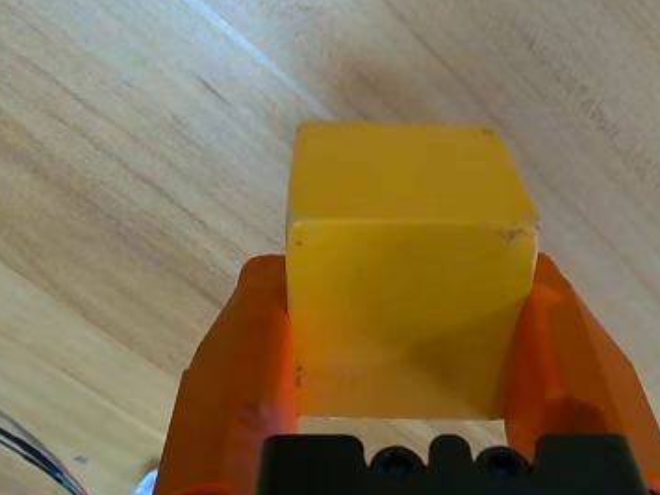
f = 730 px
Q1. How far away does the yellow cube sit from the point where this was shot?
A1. It's about 4.6 inches away.

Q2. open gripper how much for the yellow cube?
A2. Looks like 1.6 inches.

